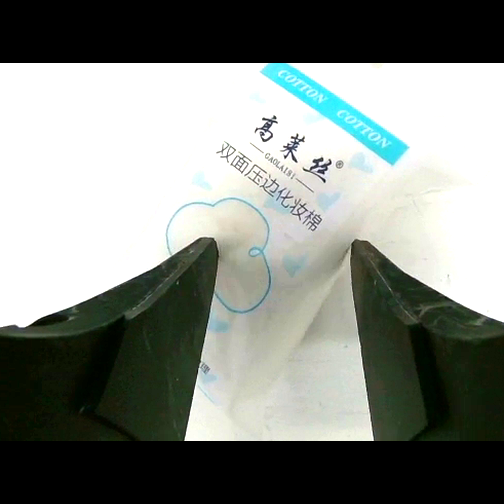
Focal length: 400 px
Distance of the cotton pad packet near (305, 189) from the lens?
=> 6 inches
